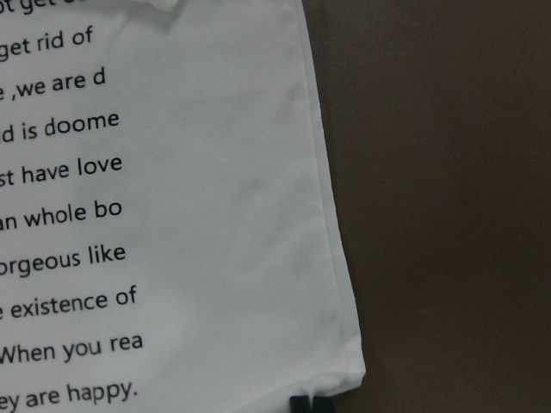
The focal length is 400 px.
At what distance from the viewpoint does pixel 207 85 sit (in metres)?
0.20

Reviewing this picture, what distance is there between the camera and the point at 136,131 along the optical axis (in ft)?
0.67

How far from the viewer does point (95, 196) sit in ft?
0.66

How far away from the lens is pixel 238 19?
0.668 feet

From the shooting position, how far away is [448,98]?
0.652 ft

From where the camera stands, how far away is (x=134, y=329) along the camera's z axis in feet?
0.65

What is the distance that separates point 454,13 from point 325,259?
0.14m

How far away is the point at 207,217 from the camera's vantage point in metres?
0.20

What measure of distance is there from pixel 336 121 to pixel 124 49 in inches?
4.52

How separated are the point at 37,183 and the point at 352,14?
183mm

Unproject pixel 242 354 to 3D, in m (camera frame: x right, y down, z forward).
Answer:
(-0.017, 0.073, 0.196)

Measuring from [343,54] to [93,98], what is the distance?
0.427ft

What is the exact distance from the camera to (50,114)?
205 millimetres

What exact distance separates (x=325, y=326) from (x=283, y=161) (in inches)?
3.31

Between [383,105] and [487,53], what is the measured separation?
0.06 m

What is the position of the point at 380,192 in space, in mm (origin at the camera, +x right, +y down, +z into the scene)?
(52, -6, 198)

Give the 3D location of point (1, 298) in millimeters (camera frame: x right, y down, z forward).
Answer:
(-140, 47, 202)

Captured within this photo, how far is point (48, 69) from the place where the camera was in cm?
20.6
